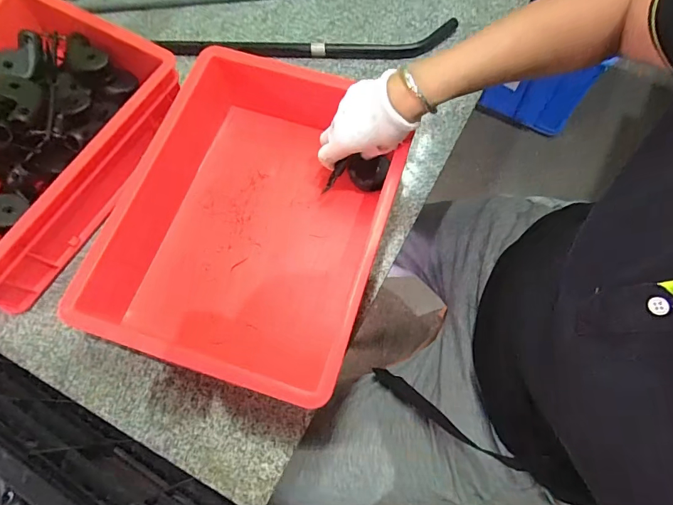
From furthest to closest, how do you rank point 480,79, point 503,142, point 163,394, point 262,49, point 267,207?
point 503,142 → point 262,49 → point 267,207 → point 163,394 → point 480,79

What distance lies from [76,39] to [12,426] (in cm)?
45.2

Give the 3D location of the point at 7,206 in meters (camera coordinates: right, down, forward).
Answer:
(-0.352, -0.049, 0.462)

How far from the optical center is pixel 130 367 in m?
0.457

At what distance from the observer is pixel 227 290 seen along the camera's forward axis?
1.571 feet

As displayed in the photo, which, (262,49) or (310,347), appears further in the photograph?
(262,49)

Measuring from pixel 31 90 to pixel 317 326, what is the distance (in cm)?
42.4

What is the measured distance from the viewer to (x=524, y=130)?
1324 mm

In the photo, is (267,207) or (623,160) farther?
(623,160)

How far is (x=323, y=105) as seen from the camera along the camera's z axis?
50.0 centimetres

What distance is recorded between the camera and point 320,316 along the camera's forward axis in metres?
0.464

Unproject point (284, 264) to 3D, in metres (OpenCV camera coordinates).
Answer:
(-0.060, 0.014, 0.488)

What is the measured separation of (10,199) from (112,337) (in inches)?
8.53

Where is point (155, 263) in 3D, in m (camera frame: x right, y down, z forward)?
(-0.208, 0.013, 0.491)

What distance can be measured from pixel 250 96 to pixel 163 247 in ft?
0.692

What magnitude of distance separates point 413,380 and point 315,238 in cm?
22.6

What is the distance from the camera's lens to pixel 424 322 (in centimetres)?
121.7

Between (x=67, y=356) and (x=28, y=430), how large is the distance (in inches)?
3.96

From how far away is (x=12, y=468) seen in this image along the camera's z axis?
0.304 meters

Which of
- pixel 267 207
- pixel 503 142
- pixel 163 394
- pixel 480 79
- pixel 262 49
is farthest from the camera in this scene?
pixel 503 142

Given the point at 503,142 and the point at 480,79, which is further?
the point at 503,142

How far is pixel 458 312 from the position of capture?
56.8 cm

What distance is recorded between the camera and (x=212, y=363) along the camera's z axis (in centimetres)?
37.5
